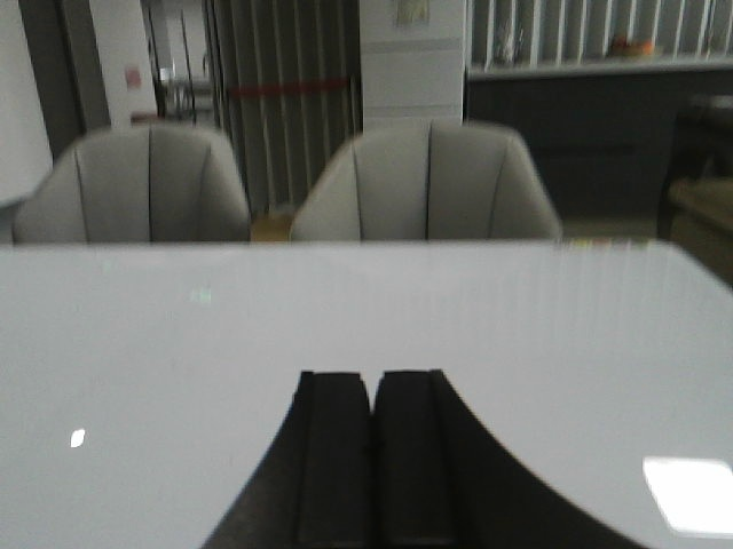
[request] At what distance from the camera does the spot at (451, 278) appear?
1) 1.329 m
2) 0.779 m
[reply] 2
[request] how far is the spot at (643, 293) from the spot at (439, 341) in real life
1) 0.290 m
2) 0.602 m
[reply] 1
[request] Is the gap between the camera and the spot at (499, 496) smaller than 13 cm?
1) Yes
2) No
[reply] 1
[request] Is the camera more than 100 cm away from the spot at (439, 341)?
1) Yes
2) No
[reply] 2
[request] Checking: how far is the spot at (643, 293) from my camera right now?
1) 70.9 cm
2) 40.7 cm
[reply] 1
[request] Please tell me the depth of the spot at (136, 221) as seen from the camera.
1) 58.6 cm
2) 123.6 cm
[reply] 2
